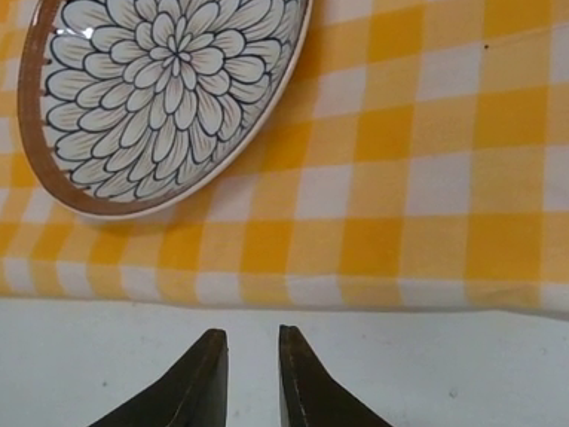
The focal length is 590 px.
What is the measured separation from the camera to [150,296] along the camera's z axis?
1.020ft

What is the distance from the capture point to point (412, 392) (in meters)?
0.239

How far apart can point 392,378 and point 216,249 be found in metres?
0.104

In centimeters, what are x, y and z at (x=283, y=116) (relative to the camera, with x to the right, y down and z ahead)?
(-0.1, -4.7, 29.3)

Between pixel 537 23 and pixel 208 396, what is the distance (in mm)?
203

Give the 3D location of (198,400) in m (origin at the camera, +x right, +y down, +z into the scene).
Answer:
(-0.014, 0.030, 0.093)

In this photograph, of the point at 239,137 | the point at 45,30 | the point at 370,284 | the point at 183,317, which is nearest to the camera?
the point at 370,284

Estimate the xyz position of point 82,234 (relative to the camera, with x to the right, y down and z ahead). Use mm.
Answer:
(-118, 12, 341)

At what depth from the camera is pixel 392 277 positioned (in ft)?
0.768

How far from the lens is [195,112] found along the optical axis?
324 mm

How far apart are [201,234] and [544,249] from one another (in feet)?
0.520

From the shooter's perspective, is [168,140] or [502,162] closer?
[502,162]

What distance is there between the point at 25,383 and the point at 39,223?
0.101 meters

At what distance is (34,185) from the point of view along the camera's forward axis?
0.385 m

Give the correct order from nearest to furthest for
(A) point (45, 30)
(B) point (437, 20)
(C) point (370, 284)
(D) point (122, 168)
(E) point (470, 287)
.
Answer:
(E) point (470, 287)
(C) point (370, 284)
(B) point (437, 20)
(D) point (122, 168)
(A) point (45, 30)

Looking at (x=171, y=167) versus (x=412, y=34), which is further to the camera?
(x=171, y=167)

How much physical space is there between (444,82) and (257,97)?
9.4 centimetres

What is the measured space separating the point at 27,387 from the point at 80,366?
5.0 cm

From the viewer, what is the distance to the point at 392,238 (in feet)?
0.783

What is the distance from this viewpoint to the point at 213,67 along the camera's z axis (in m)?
0.324

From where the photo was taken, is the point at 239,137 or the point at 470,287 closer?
the point at 470,287

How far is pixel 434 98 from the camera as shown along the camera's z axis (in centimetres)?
24.9

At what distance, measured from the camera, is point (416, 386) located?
0.238 metres
